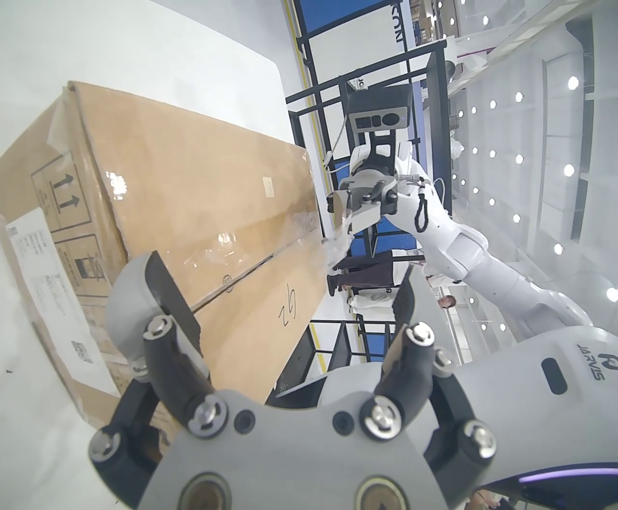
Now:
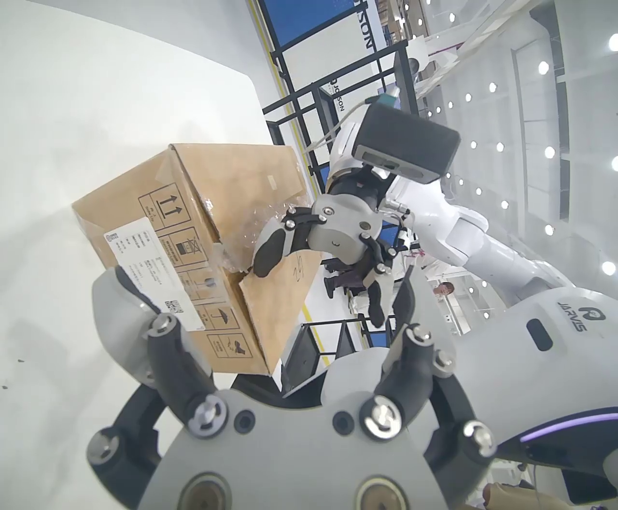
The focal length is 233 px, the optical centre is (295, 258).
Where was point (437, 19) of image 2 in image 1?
[470, 20]
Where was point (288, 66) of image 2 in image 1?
[313, 55]
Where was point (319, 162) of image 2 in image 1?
[335, 157]
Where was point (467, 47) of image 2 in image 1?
[497, 52]
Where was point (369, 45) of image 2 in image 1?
[399, 39]
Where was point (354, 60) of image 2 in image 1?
[381, 54]
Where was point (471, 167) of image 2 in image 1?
[487, 177]
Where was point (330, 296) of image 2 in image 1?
[331, 294]
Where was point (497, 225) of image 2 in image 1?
[506, 238]
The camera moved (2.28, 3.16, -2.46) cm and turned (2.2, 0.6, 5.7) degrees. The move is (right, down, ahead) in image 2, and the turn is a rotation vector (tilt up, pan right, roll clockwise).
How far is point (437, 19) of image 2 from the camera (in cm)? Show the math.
Same point in image 1: (470, 20)
Lens distortion: too large to triangulate
Estimated depth ≈ 376.4 cm
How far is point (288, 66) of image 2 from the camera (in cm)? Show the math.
Same point in image 1: (313, 55)
Lens distortion: too large to triangulate
Estimated depth ≈ 267.0 cm
